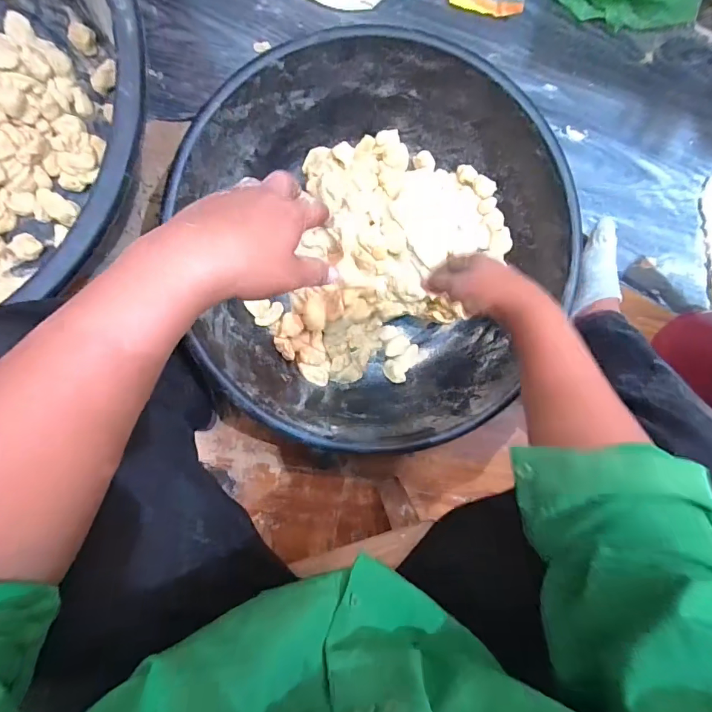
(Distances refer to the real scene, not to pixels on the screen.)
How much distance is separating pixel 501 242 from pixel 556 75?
33.5 centimetres

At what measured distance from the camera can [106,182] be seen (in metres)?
0.420

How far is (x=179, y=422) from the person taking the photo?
36.8 cm

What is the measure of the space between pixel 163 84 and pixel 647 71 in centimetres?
82.9

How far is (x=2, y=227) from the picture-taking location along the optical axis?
0.622 m

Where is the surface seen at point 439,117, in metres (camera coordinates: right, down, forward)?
(0.128, -0.367, 0.636)

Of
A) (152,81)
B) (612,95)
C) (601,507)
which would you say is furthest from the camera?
(612,95)

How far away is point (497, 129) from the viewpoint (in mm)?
601

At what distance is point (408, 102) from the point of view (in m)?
0.634

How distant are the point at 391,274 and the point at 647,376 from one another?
1.125 feet

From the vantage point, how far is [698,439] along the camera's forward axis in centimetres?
34.9

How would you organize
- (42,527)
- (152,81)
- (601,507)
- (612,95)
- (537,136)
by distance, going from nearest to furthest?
(42,527) → (601,507) → (537,136) → (152,81) → (612,95)

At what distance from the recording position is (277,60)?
0.530 metres

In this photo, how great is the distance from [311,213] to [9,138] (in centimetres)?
58.9

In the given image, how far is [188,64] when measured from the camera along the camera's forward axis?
0.663m

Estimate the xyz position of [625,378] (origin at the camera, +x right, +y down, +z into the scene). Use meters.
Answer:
(0.310, 0.026, 0.474)

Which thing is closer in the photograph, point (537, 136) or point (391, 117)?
point (537, 136)

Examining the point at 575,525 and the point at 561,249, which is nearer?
the point at 575,525

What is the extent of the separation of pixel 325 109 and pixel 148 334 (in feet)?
1.819

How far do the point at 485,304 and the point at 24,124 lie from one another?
695mm

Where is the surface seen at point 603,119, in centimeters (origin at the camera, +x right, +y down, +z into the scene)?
(44.7, -42.7, 74.6)

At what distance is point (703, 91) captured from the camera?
74.9cm

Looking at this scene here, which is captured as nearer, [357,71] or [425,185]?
[357,71]
